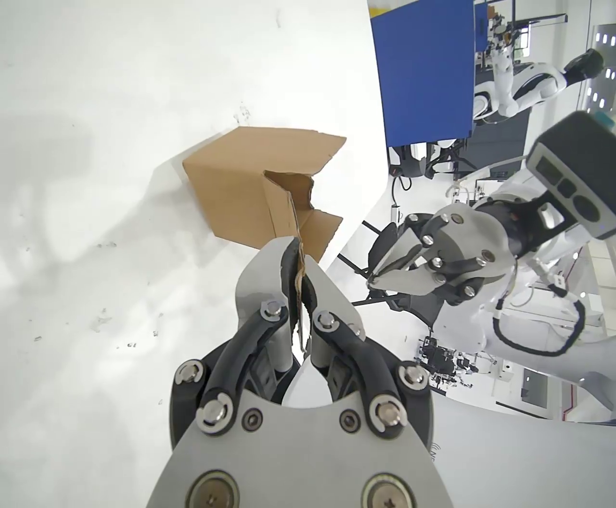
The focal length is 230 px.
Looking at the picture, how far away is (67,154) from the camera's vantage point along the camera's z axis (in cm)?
14.8

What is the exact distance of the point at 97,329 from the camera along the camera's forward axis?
7.04 inches

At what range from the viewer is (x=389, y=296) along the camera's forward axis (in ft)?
4.54

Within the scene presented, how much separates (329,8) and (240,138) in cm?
31.7

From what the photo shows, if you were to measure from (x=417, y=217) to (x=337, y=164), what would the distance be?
0.26 m

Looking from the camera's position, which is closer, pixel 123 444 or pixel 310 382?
pixel 123 444

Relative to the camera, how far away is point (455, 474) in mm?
264

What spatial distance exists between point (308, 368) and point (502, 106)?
2.31m

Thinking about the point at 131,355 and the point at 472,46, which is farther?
the point at 472,46

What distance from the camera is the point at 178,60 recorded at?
193 mm

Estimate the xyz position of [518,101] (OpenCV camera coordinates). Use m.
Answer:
(1.579, -1.149, 1.511)

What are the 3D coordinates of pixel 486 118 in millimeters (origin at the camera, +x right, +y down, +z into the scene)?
(1617, -1231, 1871)

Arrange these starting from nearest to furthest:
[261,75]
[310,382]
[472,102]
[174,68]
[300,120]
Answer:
[174,68] < [261,75] < [300,120] < [310,382] < [472,102]

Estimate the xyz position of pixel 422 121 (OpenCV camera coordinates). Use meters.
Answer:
(0.651, -0.739, 1.187)

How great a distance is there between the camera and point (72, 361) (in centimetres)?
16.7

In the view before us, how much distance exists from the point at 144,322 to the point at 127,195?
11.3 centimetres

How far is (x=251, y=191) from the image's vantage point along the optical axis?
0.17 metres

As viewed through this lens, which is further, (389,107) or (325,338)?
(389,107)

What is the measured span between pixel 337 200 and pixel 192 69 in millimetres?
300

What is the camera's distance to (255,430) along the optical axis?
5.7cm

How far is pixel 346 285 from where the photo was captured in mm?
2069

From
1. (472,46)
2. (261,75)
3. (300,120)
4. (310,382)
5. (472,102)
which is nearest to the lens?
(261,75)

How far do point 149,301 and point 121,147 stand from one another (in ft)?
0.43
